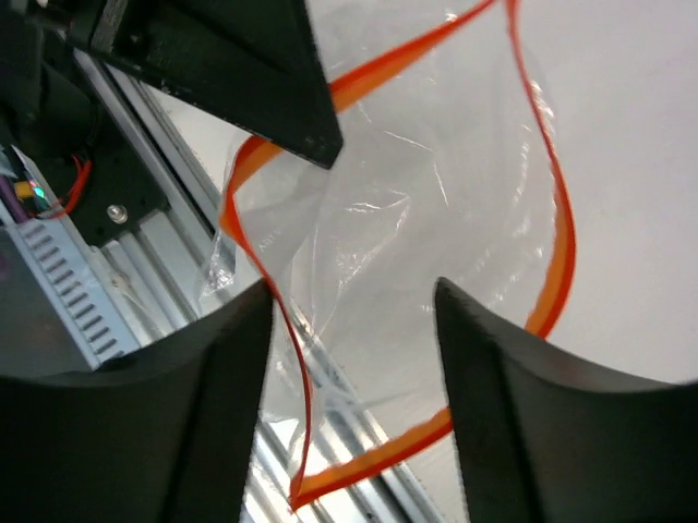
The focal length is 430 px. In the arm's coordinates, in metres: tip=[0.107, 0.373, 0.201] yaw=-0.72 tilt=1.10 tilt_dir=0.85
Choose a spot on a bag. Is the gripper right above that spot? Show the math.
Bag: at (444, 184)
Where the gripper would land: (356, 336)
Error right in the image ≈ 0.072 m
Error up in the image ≈ 0.119 m
Image right, in the arm's axes = (cos(yaw), sin(yaw)) = (cos(-0.72), sin(-0.72)) = (0.752, -0.659)
Image up, in the arm's axes = (-sin(yaw), cos(yaw)) = (0.659, 0.752)
Move = error right × image right + error up × image up = 0.072 × (0.752, -0.659) + 0.119 × (0.659, 0.752) = (0.133, 0.042) m
Goal = tip + move = (0.107, 0.373) + (0.133, 0.042) = (0.240, 0.415) m
Length of the move = √(0.133² + 0.042²) = 0.139 m
Lined up (within 0.02 m)? 0.139 ≥ 0.02, so no
